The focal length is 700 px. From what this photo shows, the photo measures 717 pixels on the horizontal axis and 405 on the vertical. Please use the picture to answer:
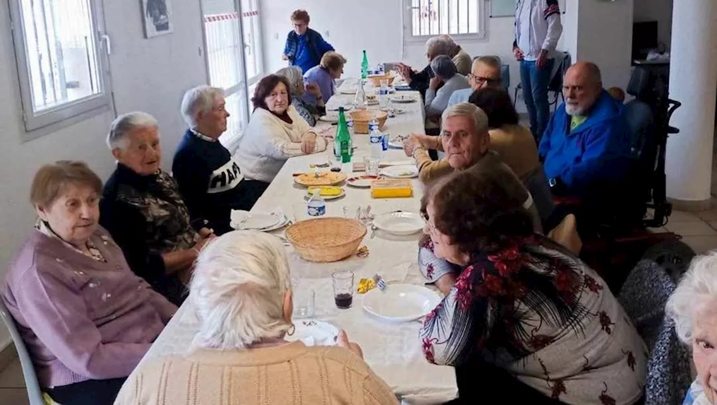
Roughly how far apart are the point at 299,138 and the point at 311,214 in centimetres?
156

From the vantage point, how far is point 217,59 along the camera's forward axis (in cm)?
717

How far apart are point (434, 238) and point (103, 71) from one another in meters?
3.19

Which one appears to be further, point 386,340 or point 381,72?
point 381,72

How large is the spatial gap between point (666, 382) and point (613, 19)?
5609 mm

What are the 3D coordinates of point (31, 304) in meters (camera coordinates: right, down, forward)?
(-0.84, 0.26, 1.78)

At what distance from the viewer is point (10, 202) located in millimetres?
3180

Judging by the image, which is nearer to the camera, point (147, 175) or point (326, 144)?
point (147, 175)

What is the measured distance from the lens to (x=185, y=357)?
119 centimetres

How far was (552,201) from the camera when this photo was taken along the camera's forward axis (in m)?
3.00

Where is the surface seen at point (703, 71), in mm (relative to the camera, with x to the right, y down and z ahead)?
(2275, -865, 4602)

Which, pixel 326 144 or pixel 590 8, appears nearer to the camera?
pixel 326 144

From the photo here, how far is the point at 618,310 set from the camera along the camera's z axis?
5.58 feet

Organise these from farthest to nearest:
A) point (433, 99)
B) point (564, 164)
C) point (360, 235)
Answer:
1. point (433, 99)
2. point (564, 164)
3. point (360, 235)

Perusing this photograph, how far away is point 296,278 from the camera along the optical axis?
209cm

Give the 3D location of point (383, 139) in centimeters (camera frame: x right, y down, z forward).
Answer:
(14, -35, 386)

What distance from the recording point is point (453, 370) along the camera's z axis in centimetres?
159

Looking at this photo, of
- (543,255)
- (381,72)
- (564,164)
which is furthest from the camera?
(381,72)

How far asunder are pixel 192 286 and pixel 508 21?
771 cm

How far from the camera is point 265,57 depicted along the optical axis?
8.83m

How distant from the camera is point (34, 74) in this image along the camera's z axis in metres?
3.58

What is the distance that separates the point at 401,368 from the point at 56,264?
38.0 inches

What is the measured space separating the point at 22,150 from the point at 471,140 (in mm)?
2105
